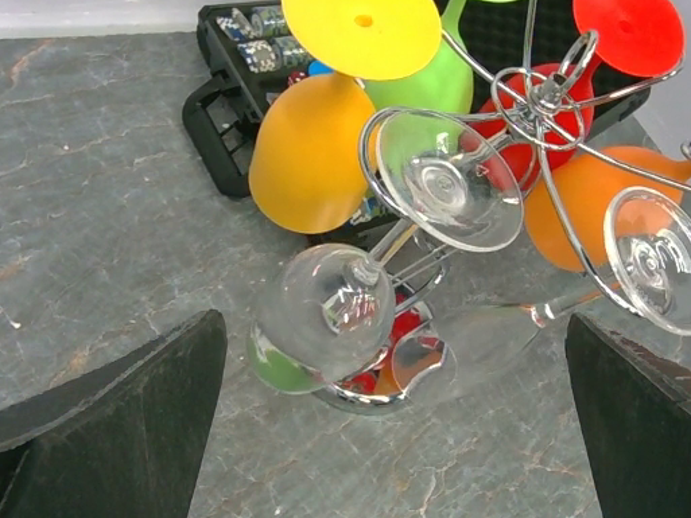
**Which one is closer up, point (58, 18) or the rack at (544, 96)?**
The rack at (544, 96)

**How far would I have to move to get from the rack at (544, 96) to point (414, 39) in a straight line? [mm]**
Around 73 millimetres

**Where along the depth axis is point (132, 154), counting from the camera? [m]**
Around 0.602 metres

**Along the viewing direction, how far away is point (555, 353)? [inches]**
Around 24.1 inches

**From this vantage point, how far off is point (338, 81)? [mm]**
Around 322 millimetres

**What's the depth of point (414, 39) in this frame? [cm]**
Around 26.7 centimetres

